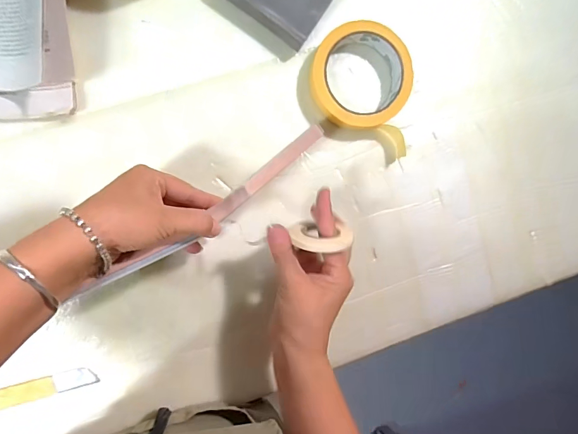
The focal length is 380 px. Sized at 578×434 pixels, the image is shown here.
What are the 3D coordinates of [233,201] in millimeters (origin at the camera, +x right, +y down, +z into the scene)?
(-47, -13, 322)

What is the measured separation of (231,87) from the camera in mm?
384

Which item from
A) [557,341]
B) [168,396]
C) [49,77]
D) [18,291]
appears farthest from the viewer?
[557,341]

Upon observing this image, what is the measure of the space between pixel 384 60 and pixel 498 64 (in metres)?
0.13

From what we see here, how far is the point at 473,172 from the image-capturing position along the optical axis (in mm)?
419

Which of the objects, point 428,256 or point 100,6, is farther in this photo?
point 428,256

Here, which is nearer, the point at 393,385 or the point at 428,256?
the point at 428,256

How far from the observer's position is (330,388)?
30.7 centimetres

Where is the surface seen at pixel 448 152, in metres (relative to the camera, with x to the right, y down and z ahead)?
(0.174, -0.070, 0.415)

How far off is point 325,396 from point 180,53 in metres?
0.34

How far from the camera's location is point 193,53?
37.6cm

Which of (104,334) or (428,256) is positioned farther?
(428,256)

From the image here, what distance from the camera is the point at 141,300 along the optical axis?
38.0 cm

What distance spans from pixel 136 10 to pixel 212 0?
0.07 metres

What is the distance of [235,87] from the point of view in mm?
384

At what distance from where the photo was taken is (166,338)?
1.260ft

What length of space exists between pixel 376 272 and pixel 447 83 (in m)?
0.22

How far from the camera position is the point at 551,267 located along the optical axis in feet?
1.43

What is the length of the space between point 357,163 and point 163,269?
228 millimetres

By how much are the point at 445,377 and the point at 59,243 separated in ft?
4.80

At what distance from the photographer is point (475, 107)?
41.5 cm

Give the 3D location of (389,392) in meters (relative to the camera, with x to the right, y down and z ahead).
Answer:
(0.371, 0.646, 1.396)

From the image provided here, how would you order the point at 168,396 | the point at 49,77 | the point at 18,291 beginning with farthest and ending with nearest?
1. the point at 168,396
2. the point at 49,77
3. the point at 18,291
